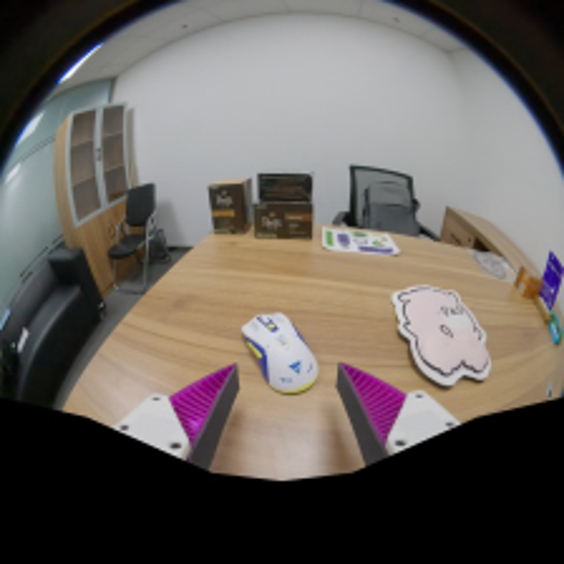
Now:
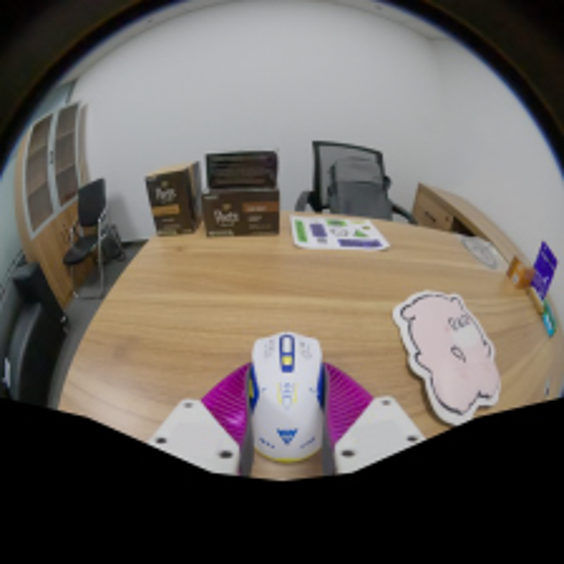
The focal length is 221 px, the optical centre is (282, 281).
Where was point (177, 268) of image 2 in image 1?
[231, 255]
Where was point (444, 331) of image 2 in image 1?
[435, 314]
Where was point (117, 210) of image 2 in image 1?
[165, 216]
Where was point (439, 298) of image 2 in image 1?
[437, 292]
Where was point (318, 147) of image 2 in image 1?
[354, 171]
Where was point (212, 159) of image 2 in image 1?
[263, 178]
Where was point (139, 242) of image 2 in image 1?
[185, 248]
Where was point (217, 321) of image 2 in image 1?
[259, 288]
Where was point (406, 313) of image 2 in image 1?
[403, 297]
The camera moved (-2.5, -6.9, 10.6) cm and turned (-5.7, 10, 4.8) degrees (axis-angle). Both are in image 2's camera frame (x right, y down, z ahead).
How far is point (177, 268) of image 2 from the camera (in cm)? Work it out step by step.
In image 1: (231, 255)
Lens distortion: too large to triangulate
Estimated depth ≈ 35.0 cm
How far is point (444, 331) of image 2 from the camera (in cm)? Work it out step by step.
In image 1: (435, 314)
Lens distortion: too large to triangulate
Estimated depth ≈ 24.9 cm
